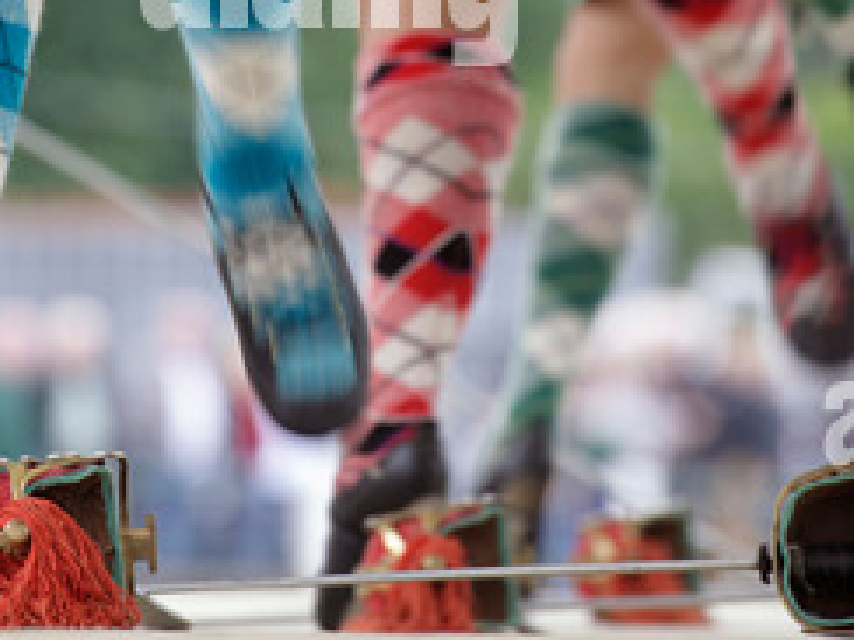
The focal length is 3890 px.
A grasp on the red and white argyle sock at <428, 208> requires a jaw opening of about 0.1 m.
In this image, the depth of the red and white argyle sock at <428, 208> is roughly 2.9 m.
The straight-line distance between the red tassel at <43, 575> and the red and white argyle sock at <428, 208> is 0.7 m.
